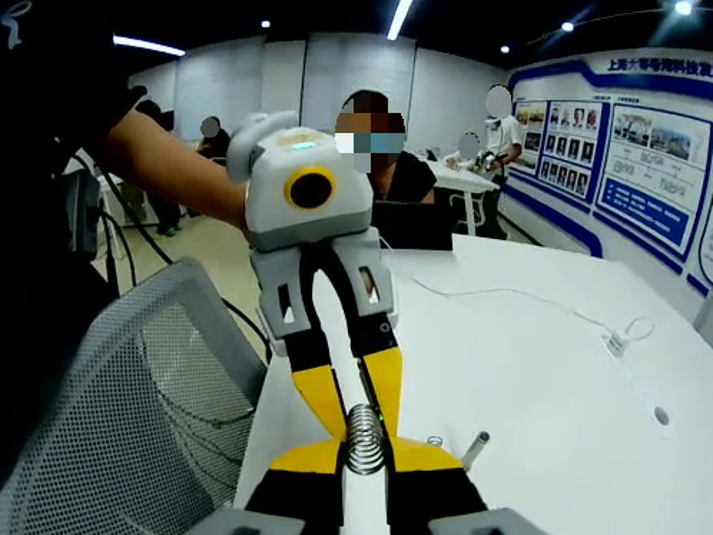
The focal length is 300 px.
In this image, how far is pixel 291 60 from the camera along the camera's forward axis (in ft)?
12.61

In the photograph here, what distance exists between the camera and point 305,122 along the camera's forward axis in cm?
430.1

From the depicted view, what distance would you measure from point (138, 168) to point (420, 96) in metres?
4.79

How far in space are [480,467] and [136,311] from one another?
0.36 metres

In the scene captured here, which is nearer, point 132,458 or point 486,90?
point 132,458

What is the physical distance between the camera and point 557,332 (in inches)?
17.47

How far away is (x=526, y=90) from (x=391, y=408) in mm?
4781

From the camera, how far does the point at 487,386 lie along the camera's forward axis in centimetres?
33.4

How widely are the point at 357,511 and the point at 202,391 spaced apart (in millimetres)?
199

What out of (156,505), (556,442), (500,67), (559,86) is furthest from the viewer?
(500,67)

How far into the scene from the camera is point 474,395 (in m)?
0.32

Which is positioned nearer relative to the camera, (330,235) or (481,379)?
(330,235)

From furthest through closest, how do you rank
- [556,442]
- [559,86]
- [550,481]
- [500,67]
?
[500,67]
[559,86]
[556,442]
[550,481]

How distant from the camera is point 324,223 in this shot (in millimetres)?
182

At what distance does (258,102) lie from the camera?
412.3 cm

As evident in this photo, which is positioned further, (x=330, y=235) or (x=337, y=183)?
(x=330, y=235)

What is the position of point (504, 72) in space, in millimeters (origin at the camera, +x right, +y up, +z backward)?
(2372, 3328, -3795)

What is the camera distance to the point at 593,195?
2.20m

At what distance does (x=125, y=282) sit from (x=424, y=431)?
2.61 m

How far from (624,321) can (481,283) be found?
0.39 metres

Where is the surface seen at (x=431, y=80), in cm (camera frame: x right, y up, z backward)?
(112.8, 297.0, -398.8)

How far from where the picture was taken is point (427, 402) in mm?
311

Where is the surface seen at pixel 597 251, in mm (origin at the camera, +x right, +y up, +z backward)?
(2239, 223, -2162)
